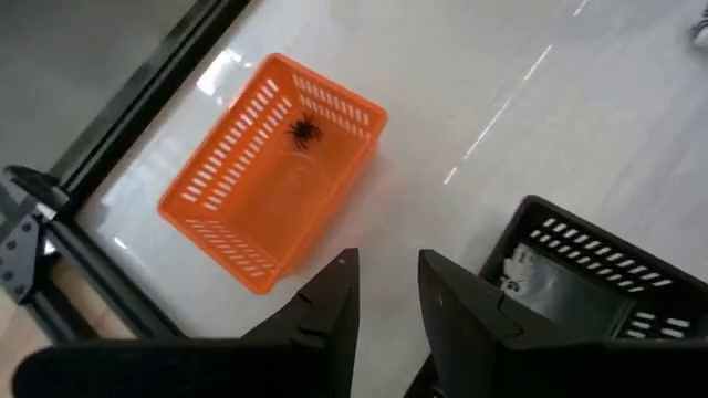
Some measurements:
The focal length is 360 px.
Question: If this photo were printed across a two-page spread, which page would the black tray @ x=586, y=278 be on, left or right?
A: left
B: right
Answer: B: right

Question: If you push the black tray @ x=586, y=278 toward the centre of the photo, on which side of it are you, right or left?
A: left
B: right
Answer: B: right

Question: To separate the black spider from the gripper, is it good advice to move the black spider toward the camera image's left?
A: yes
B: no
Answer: A: yes

